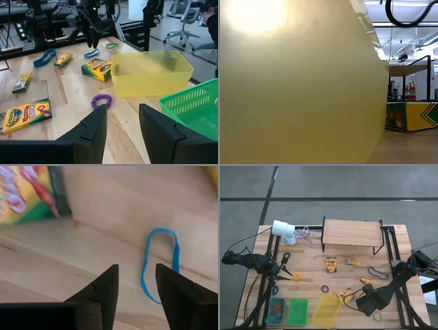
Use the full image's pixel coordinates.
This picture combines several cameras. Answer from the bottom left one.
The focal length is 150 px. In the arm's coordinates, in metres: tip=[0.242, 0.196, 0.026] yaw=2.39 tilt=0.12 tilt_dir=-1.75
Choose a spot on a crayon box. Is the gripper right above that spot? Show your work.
Crayon box: pixel (15, 195)
Where the gripper would land: (139, 256)
Error right in the image ~ -0.094 m
Error up in the image ~ 0.055 m
Image right, in the arm's axes = (cos(yaw), sin(yaw)) = (cos(2.39), sin(2.39)) = (-0.731, 0.683)
Image up, in the arm's axes = (-sin(yaw), cos(yaw)) = (-0.683, -0.731)
Move = error right * image right + error up * image up = -0.094 * (-0.731, 0.683) + 0.055 * (-0.683, -0.731) = (0.031, -0.104) m
Goal = tip + move = (0.242, 0.196) + (0.031, -0.104) = (0.273, 0.092) m
Length of the move = sqrt(0.031**2 + (-0.104)**2) = 0.109 m
Lined up (within 0.02 m)? 0.109 >= 0.02, so no
